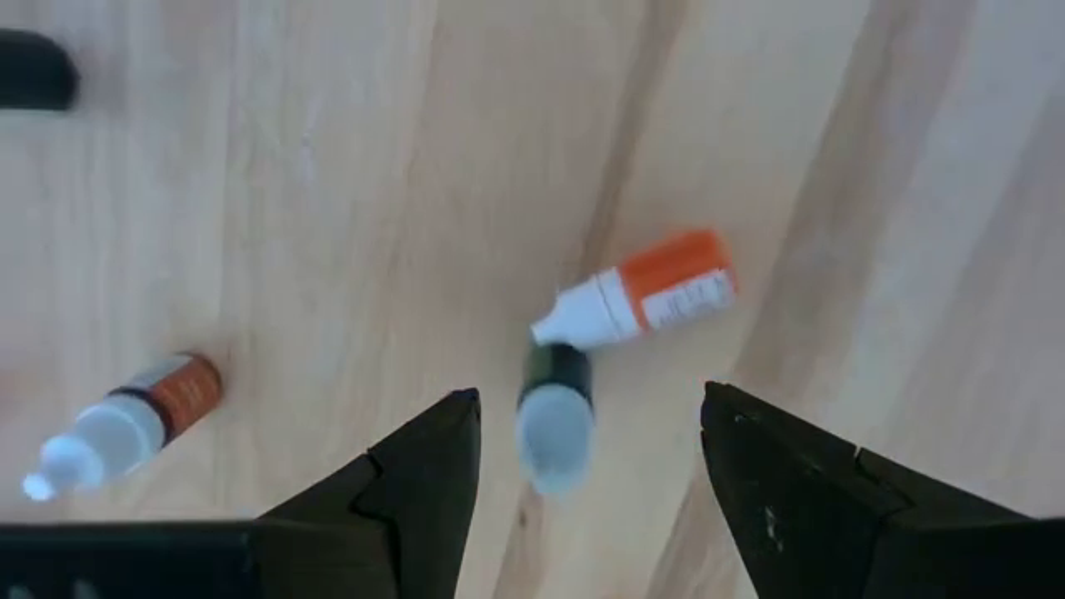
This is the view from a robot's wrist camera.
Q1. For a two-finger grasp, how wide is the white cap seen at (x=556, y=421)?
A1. It measures about 1.7 cm.

